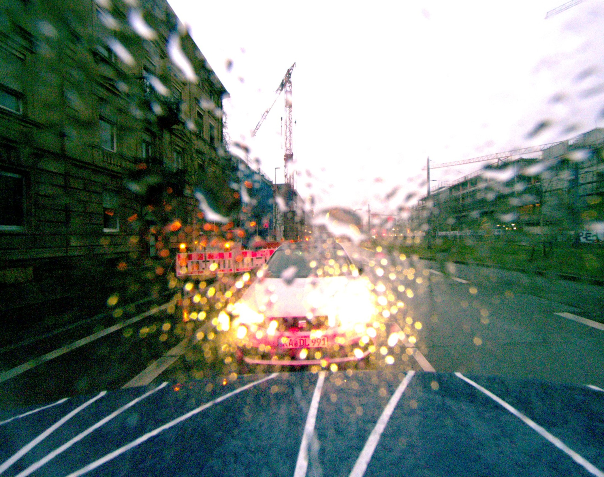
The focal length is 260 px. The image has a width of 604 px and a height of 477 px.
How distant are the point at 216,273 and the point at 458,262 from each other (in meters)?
11.1

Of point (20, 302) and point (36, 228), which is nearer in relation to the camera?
point (20, 302)

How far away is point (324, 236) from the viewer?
19371 mm

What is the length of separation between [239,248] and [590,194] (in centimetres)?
5740

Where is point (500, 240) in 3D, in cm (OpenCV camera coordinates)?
(3211, 34, 3941)

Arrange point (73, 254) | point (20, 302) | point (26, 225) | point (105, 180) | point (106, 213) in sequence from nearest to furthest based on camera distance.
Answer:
1. point (20, 302)
2. point (26, 225)
3. point (73, 254)
4. point (105, 180)
5. point (106, 213)

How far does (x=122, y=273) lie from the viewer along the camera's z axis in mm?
12106

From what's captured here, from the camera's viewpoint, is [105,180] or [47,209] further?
[105,180]

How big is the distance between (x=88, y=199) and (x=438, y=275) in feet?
46.1

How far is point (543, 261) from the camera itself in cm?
1152

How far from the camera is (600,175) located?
4041 cm

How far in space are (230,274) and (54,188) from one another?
21.7ft

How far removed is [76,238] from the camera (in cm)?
1072

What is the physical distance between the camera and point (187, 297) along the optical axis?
1056cm

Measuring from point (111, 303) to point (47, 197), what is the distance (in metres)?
5.19

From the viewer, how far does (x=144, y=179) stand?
1338 centimetres

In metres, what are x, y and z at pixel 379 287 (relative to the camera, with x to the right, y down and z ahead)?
(2.42, 1.50, 7.85)

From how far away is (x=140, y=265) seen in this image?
1379cm

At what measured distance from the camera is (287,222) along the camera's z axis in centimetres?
3629

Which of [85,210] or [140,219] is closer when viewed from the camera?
[85,210]

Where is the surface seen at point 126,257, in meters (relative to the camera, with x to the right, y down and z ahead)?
(-8.07, 0.90, 13.03)

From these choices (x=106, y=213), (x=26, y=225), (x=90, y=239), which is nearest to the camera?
(x=26, y=225)

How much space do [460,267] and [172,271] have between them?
1244cm
